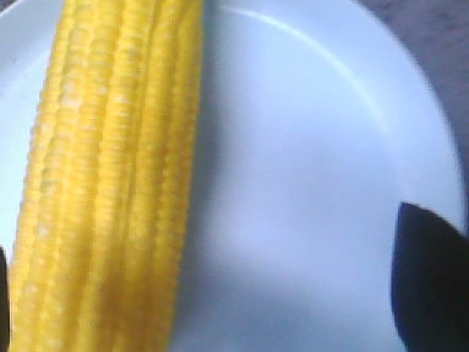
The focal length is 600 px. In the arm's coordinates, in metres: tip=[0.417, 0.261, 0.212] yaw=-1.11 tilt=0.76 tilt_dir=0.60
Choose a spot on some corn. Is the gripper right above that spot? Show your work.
Corn: pixel (107, 183)
Going straight down, the gripper lands at: (242, 308)
Gap right in the image ~ -0.030 m
Gap up in the image ~ 0.029 m
Image right, in the arm's axes = (cos(yaw), sin(yaw)) = (cos(-1.11), sin(-1.11)) = (0.445, -0.896)
Image up, in the arm's axes = (-sin(yaw), cos(yaw)) = (0.896, 0.445)
Move = gap right * image right + gap up * image up = -0.030 * (0.445, -0.896) + 0.029 * (0.896, 0.445) = (0.013, 0.040) m
Goal = tip + move = (0.417, 0.261) + (0.013, 0.040) = (0.430, 0.301) m
Distance to move = sqrt(0.013**2 + 0.040**2) = 0.042 m
Lined up (within 0.02 m)? 0.042 >= 0.02, so no
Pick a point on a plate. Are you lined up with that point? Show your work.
Plate: pixel (325, 129)
Going straight down, the gripper lands at: (242, 308)
Gap right in the image ~ 0.032 m
Gap up in the image ~ 0.058 m
Image right, in the arm's axes = (cos(yaw), sin(yaw)) = (cos(-1.11), sin(-1.11)) = (0.445, -0.896)
Image up, in the arm's axes = (-sin(yaw), cos(yaw)) = (0.896, 0.445)
Move = gap right * image right + gap up * image up = 0.032 * (0.445, -0.896) + 0.058 * (0.896, 0.445) = (0.066, -0.003) m
Goal = tip + move = (0.417, 0.261) + (0.066, -0.003) = (0.483, 0.258) m
Distance to move = sqrt(0.066**2 + (-0.003)**2) = 0.066 m
Lined up (within 0.02 m)? 0.066 >= 0.02, so no
